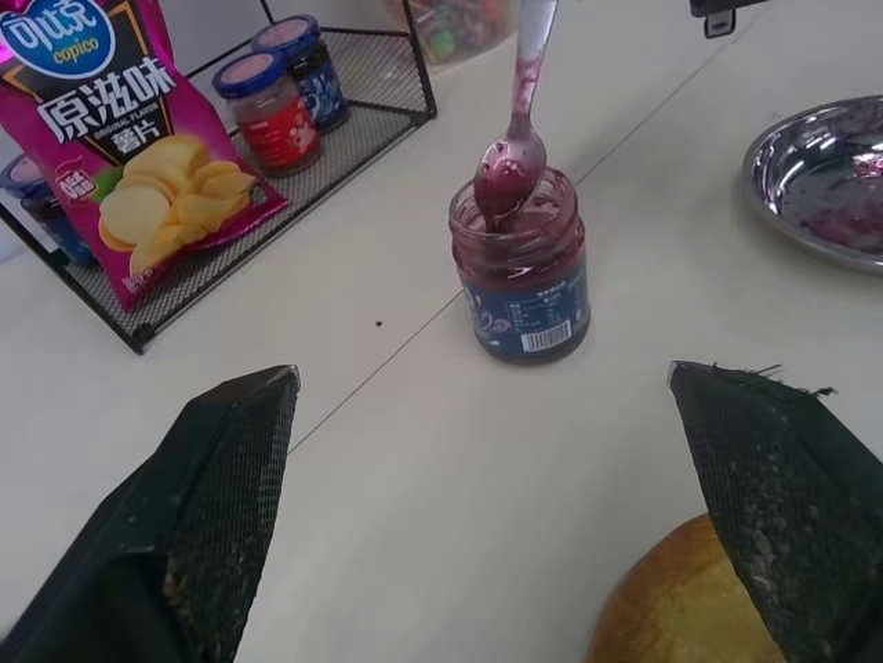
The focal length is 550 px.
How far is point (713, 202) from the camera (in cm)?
31.2
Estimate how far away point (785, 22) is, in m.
0.43
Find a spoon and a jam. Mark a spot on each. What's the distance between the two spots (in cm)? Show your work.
Spoon: pixel (511, 171), depth ≈ 20.9 cm
Jam: pixel (522, 272), depth ≈ 21.9 cm
Difference in the image plane ≈ 3.8 cm
Depth difference = 21.9 − 20.9 = 1.0 cm
Distance = √(difference in the image plane² + depth difference²) = √(3.8² + 1.0²) = 3.9 cm
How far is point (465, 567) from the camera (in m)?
0.21
